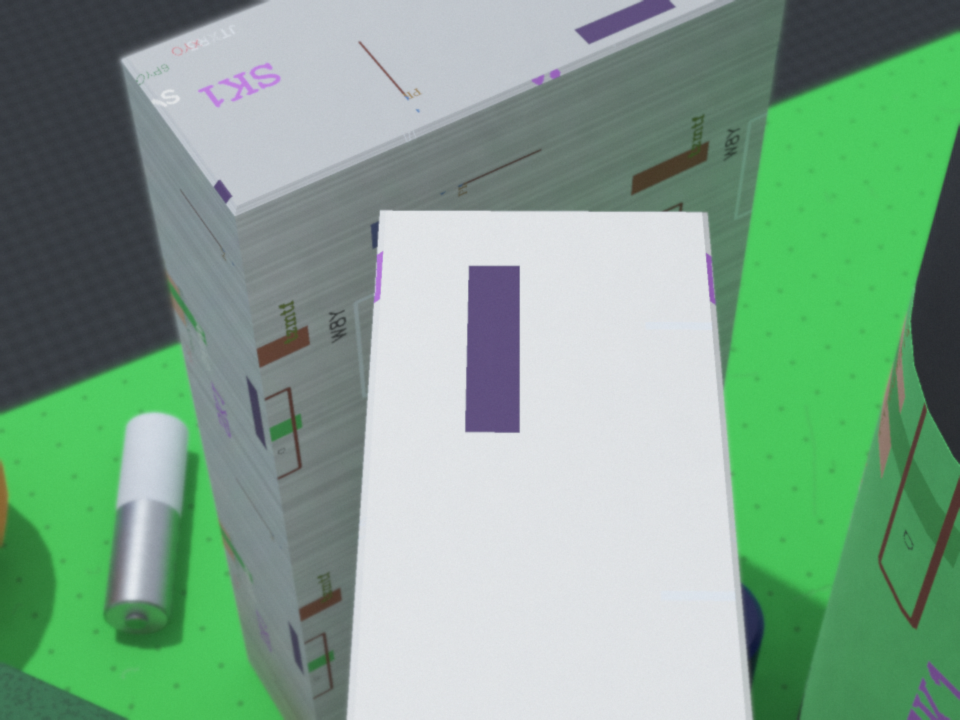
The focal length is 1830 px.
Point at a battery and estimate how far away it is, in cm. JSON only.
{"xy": [146, 525], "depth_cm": 39.7}
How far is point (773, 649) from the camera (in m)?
0.393
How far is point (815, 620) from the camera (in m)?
0.398
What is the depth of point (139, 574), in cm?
38.9
